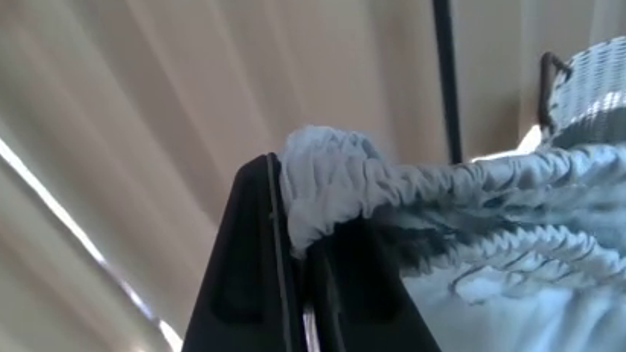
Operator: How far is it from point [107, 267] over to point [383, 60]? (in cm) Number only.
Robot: 65.5
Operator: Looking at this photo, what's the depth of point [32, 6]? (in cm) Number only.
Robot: 65.4
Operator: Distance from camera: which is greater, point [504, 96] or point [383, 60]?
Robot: point [504, 96]
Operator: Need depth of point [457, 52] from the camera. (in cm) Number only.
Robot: 108.5
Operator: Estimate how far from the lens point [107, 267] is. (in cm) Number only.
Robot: 93.6
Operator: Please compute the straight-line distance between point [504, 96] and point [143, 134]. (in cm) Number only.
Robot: 82.6
